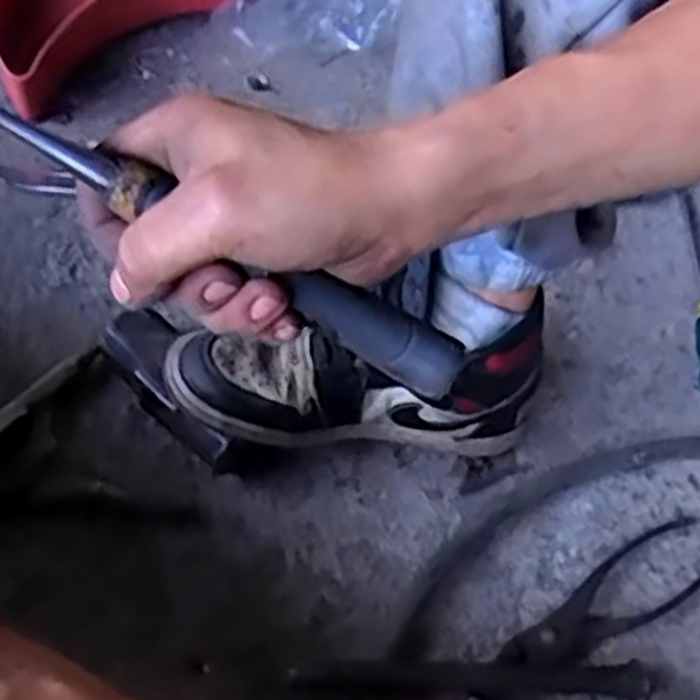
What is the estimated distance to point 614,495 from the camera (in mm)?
697

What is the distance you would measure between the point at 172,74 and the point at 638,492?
56.2 centimetres

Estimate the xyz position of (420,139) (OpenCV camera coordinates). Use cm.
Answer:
(2.4, -7.2, 32.7)

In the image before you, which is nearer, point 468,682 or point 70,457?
point 468,682

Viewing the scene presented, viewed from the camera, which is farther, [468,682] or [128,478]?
[128,478]

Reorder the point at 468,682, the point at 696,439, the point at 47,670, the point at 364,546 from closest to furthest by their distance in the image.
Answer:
1. the point at 47,670
2. the point at 468,682
3. the point at 364,546
4. the point at 696,439

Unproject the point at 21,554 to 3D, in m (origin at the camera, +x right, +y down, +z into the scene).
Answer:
(-0.227, 0.143, 0.614)

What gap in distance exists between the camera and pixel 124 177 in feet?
1.076

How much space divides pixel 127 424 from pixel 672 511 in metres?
0.424

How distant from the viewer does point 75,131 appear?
0.835 metres

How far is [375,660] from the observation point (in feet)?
1.932

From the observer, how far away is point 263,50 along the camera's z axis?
882mm

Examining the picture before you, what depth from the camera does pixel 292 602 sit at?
2.047 ft

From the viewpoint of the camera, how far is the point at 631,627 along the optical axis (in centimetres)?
64.0

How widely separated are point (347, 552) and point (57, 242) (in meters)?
0.356

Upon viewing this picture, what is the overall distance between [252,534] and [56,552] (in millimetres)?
137

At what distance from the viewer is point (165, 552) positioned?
638 millimetres

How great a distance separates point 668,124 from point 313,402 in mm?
318

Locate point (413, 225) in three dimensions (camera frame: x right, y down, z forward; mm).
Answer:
(22, -43, 333)

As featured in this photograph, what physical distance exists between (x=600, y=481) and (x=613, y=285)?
7.45 inches

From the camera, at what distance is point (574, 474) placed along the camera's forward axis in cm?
69.7

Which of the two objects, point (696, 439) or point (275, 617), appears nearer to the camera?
point (275, 617)

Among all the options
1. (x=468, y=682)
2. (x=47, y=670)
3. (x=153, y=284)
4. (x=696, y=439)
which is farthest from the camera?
(x=696, y=439)
